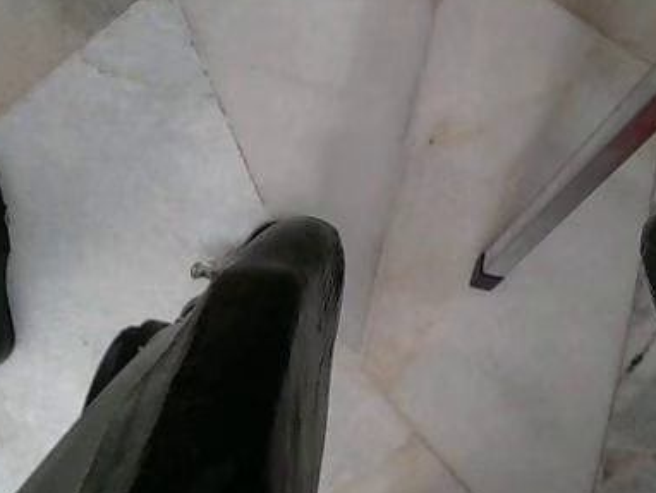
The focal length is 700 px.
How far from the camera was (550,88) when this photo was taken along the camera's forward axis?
0.612m

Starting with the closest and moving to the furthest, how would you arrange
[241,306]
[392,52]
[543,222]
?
[241,306] < [543,222] < [392,52]

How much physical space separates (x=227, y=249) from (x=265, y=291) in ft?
1.861

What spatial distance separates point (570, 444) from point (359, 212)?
12.18 inches

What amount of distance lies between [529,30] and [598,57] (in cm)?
7.0

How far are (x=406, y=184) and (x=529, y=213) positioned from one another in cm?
14.2

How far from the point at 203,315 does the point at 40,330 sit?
62.9cm

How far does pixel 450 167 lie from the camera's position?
62.5 cm

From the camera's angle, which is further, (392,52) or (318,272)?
(392,52)

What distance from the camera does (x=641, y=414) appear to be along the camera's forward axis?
0.671 meters

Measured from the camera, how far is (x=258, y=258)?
83mm

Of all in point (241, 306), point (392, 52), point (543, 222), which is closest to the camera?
point (241, 306)

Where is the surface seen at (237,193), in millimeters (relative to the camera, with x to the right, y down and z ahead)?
(-79, -48, 625)

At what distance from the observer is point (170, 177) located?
623 mm

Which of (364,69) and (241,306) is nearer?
(241,306)

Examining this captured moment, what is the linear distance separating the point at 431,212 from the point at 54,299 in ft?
1.138

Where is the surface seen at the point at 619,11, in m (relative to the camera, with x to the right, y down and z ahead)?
(0.266, -0.215, 0.598)

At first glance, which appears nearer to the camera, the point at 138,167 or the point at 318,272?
the point at 318,272

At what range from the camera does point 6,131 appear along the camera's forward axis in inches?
24.28

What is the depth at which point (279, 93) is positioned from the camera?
610mm

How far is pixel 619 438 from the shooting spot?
2.216 feet

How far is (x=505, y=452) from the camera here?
675 millimetres

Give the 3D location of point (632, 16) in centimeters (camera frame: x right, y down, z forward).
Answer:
(27.9, -21.0, 59.9)
